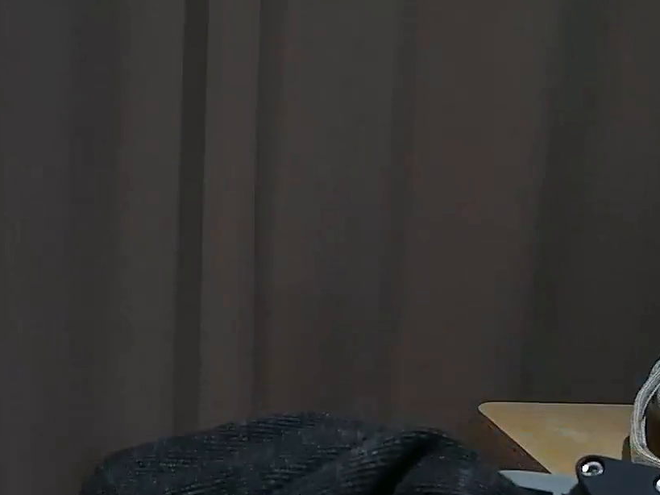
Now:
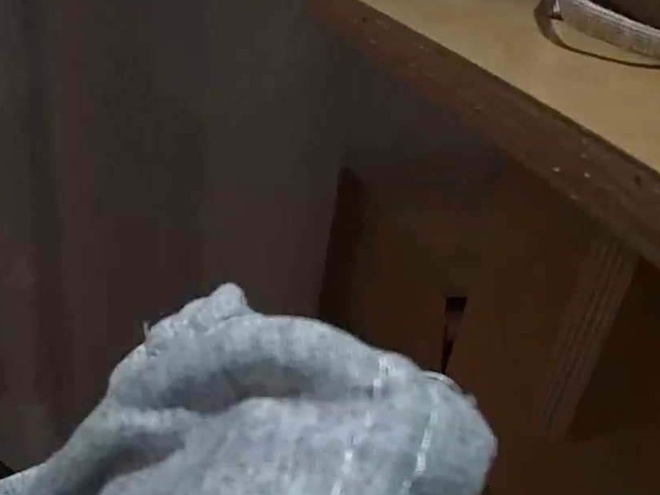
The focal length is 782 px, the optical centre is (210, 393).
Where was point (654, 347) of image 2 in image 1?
out of view
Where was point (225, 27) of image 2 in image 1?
[405, 387]
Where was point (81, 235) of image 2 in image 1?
out of view
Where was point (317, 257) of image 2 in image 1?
out of view
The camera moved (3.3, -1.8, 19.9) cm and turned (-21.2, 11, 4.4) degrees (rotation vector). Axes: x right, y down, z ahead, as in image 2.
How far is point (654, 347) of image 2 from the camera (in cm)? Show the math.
Same point in image 1: out of view, so can't triangulate
Depth by eye ~ 21.9 cm
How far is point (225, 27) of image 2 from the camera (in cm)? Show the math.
Same point in image 1: (405, 387)
Lens distortion: too large to triangulate
Depth by eye ~ 86.5 cm
